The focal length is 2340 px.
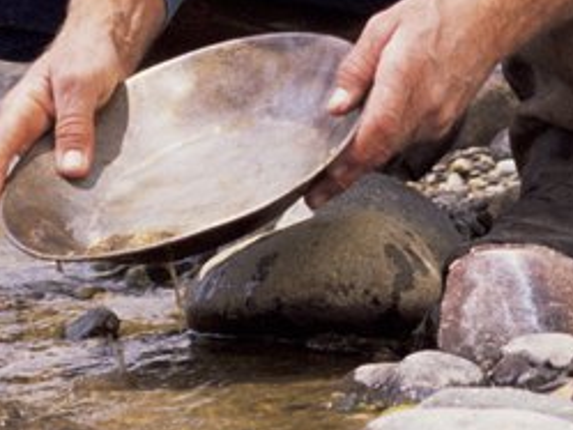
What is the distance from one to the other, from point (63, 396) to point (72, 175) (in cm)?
27

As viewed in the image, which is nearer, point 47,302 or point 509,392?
point 509,392

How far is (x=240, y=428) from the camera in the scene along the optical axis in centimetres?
256

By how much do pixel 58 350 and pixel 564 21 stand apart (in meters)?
0.75

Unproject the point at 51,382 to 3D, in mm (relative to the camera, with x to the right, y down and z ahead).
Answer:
(-280, 200, 2789)

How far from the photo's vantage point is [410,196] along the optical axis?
10.4ft

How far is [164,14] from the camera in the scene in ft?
9.84

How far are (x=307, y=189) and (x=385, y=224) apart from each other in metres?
0.32

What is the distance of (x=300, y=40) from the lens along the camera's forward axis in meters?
2.94

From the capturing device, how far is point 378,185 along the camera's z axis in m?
3.14

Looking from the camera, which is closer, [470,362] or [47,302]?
[470,362]

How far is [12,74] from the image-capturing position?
4.93 metres

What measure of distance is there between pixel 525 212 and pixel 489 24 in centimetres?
58

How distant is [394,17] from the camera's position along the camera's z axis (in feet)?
8.68

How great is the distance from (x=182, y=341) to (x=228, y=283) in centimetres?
10

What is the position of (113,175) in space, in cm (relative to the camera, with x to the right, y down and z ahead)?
(-21, -5, 290)

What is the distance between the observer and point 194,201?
2.85 m

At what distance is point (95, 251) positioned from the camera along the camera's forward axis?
2.73 meters

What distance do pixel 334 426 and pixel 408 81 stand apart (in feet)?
1.28

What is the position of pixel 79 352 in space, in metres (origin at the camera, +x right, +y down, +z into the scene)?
(-0.26, 0.17, 2.94)
